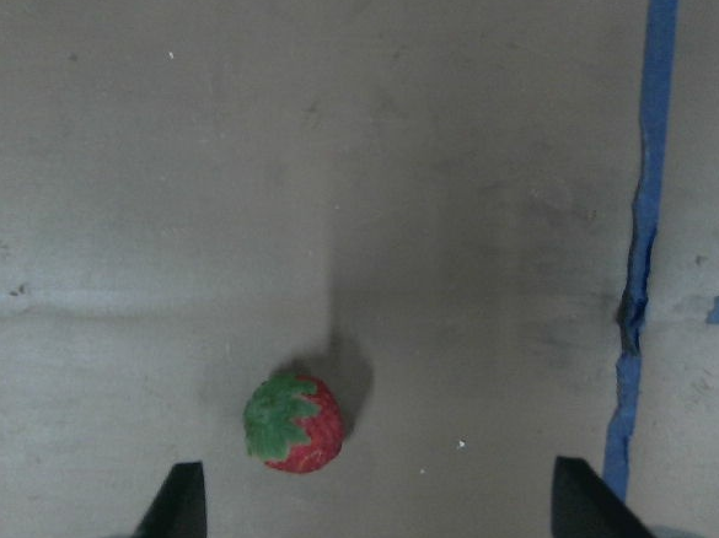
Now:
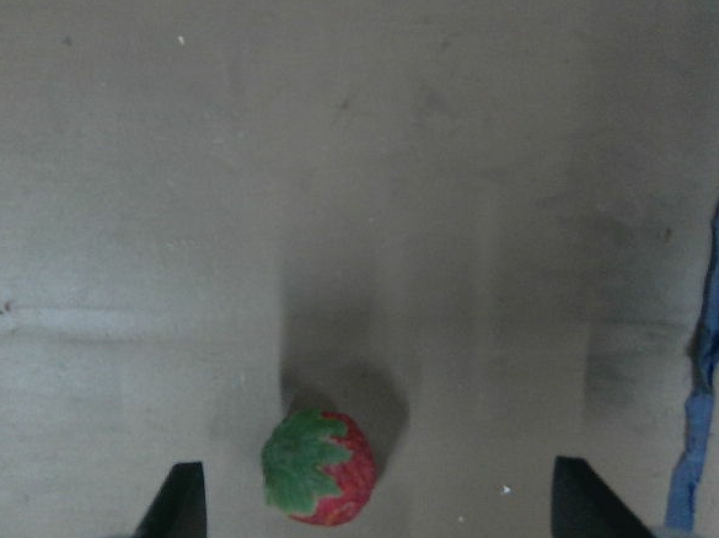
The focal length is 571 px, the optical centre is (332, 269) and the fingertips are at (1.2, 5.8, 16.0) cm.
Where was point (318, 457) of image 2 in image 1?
[291, 411]
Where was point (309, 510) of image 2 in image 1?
[282, 456]
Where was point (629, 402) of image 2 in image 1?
[567, 364]
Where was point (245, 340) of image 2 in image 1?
[229, 315]
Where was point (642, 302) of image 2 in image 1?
[574, 276]
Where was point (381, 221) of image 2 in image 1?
[345, 208]
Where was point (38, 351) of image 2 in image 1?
[48, 328]
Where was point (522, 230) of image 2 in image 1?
[468, 214]
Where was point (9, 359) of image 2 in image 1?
[23, 335]
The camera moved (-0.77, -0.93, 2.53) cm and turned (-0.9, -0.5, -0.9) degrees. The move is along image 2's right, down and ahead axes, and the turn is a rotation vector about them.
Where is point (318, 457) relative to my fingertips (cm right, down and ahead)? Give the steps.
Match in image 1: (291, 411)
Lens distortion: small
With the camera's turn undone = (291, 411) rotated by (0.9, 0.5, 0.9) degrees = (294, 401)
Disparity in y = 401 - 457 = -56 px
Pixels from centre = 401 - 269 = 132 px
Depth = (focal length * move down - pixels from centre * move ahead) / disparity = (571 * (-0.93) - 132 * 2.53) / (-56) = (-531.03 - 333.96) / (-56) = -864.99 / (-56) = 15.4 cm
Right of the camera = (x - centre x) * depth / focal length = (318 - 332) * 15.4 / 571 = -0.4 cm
Down from the camera = (y - centre y) * depth / focal length = (457 - 269) * 15.4 / 571 = 5.1 cm
From the fingertips = (right, down, depth) - fingertips = (-0.4, 5.1, 15.4) - (1.2, 5.8, 16.0) = (-1.6, -0.7, -0.6) cm
Between the fingers? yes
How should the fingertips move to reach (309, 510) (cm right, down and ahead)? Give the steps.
Match in image 1: (282, 456)
Lens distortion: small
With the camera's turn undone = (282, 456) rotated by (0.9, 0.5, 0.9) degrees = (284, 445)
Disparity in y = 445 - 510 = -65 px
Pixels from centre = 445 - 269 = 176 px
Depth = (focal length * move down - pixels from centre * move ahead) / disparity = (571 * (-0.93) - 176 * 2.53) / (-65) = (-531.03 - 445.28) / (-65) = -976.31 / (-65) = 15.0 cm
Right of the camera = (x - centre x) * depth / focal length = (309 - 332) * 15.0 / 571 = -0.6 cm
Down from the camera = (y - centre y) * depth / focal length = (510 - 269) * 15.0 / 571 = 6.3 cm
From the fingertips = (right, down, depth) - fingertips = (-0.6, 6.3, 15.0) - (1.2, 5.8, 16.0) = (-1.8, 0.5, -1.0) cm
Between the fingers? yes
